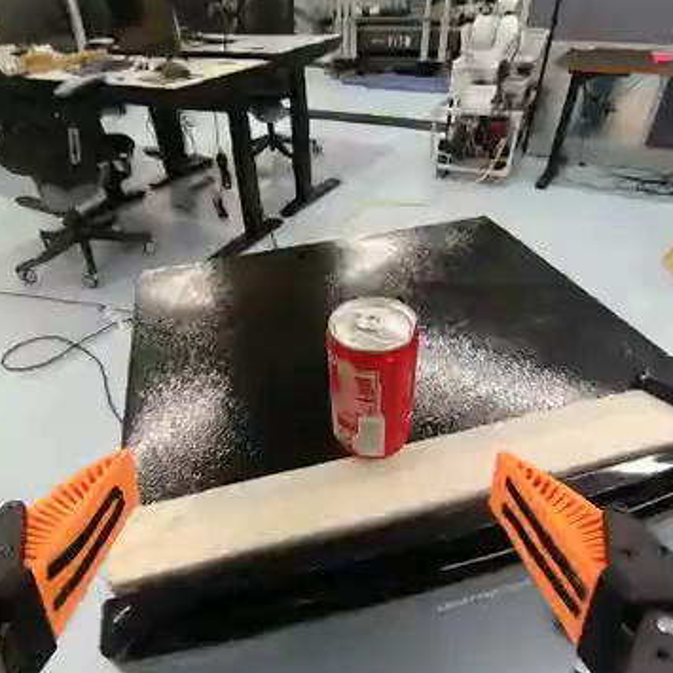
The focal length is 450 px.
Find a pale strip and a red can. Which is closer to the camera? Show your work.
Pale strip: at (338, 497), depth ≈ 30.9 cm
Red can: at (372, 328), depth ≈ 27.6 cm
Comparison: 27.6 < 30.9
Closer to the camera: red can
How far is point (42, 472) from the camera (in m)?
1.30
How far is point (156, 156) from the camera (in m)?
3.48
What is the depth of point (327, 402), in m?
0.38
